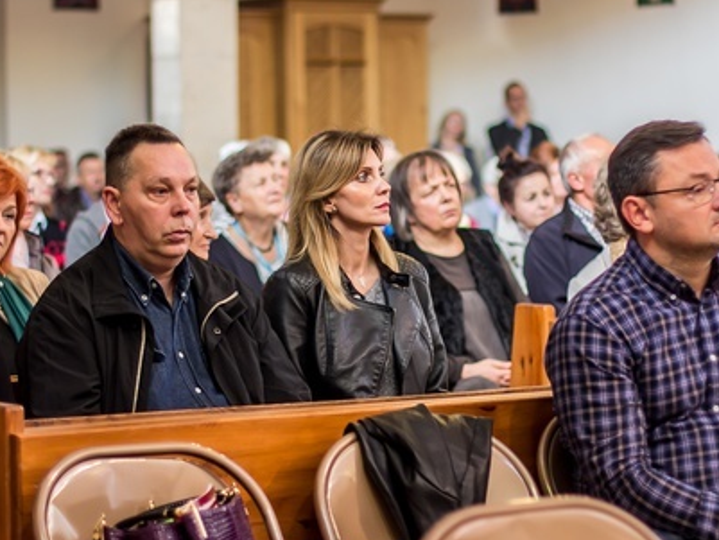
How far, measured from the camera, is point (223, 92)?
14029 millimetres

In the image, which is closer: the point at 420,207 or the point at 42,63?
the point at 420,207

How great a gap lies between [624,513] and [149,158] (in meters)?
1.81

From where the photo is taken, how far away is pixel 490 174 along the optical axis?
1455 centimetres

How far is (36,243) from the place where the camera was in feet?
22.7

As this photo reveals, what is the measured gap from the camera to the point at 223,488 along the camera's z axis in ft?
11.8

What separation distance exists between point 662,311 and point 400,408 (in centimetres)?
64

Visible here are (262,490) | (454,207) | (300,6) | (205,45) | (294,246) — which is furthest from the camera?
(300,6)

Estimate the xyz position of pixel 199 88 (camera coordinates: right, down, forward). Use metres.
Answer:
(-1.27, -1.44, 13.96)

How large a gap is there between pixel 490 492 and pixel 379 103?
13.7m

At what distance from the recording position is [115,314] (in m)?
4.27

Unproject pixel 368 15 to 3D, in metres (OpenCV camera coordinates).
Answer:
(0.09, -2.44, 16.77)

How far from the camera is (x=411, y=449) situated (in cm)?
378

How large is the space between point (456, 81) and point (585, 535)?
15.2m

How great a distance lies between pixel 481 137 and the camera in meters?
18.1

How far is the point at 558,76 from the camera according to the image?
59.0 feet

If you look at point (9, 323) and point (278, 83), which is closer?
point (9, 323)

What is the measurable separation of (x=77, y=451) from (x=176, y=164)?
1.13 meters

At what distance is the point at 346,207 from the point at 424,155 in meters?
1.55

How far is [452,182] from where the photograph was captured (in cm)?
658

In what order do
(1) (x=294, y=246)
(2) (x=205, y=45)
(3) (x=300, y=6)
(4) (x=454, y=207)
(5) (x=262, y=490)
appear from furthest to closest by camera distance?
(3) (x=300, y=6)
(2) (x=205, y=45)
(4) (x=454, y=207)
(1) (x=294, y=246)
(5) (x=262, y=490)

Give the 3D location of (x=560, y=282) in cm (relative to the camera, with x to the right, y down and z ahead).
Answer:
(80, 5, 695)

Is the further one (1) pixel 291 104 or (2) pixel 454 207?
(1) pixel 291 104
